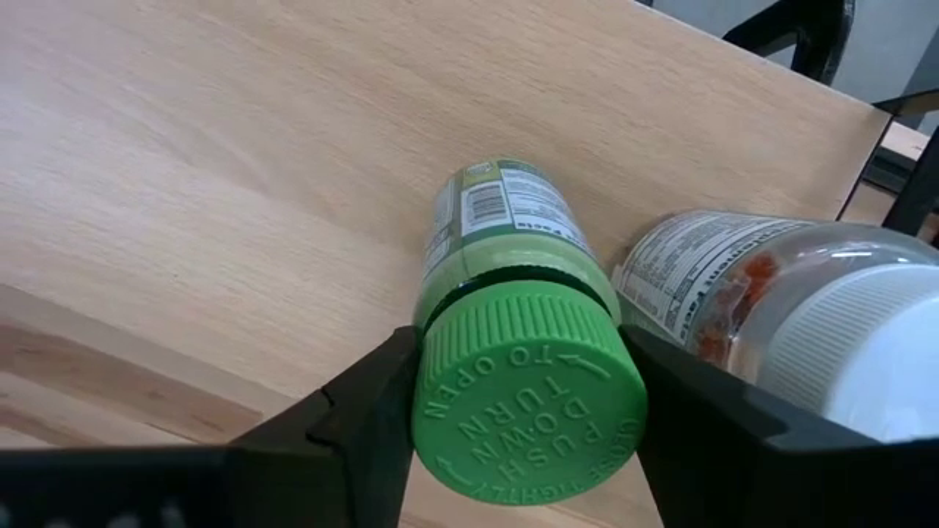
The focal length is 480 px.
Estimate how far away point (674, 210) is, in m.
0.18
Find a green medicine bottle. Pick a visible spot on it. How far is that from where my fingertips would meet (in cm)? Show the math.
Where the fingertips would meet: at (526, 345), depth ≈ 10.9 cm
Green medicine bottle: at (530, 418), depth ≈ 8.3 cm
Ahead = object depth - fingertip depth = 8.3 - 10.9 = -2.6 cm
Right of the fingertips ≈ -0.2 cm
Down from the fingertips ≈ 0.8 cm
Distance = sqrt(ahead^2 + right^2 + down^2) = sqrt((-2.6)^2 + (-0.2)^2 + 0.8^2) = 2.7 cm
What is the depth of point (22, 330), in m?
0.35
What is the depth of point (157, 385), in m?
0.35
